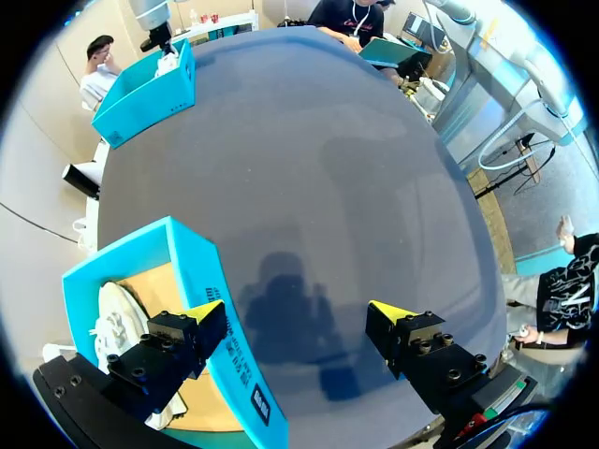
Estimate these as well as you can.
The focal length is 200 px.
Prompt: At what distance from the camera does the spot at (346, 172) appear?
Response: 36.9 cm

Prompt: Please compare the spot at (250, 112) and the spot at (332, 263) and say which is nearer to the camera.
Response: The spot at (332, 263)

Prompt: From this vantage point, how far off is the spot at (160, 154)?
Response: 36.6 cm

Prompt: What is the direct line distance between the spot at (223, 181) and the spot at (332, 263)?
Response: 25.0 cm

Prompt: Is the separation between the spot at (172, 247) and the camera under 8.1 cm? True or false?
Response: False

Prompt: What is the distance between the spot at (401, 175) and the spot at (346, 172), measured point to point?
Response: 13.1 cm

